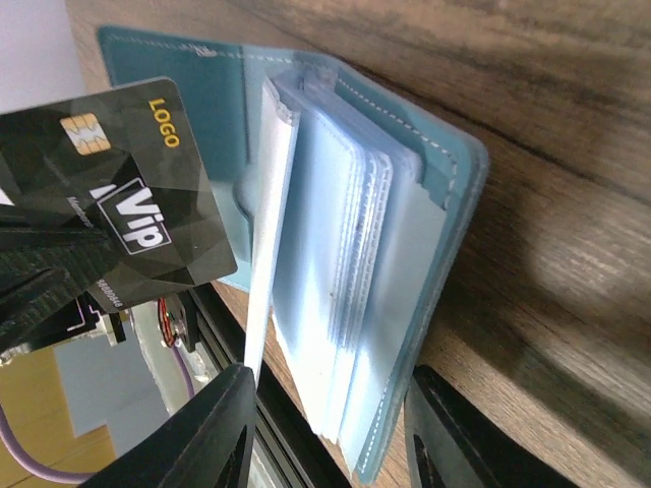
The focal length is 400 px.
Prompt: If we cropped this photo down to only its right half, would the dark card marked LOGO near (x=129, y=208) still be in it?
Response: No

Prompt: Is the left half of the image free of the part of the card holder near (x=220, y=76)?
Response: No

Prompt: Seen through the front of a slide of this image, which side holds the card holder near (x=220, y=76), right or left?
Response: Left

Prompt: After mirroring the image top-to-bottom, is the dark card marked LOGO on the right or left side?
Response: Left

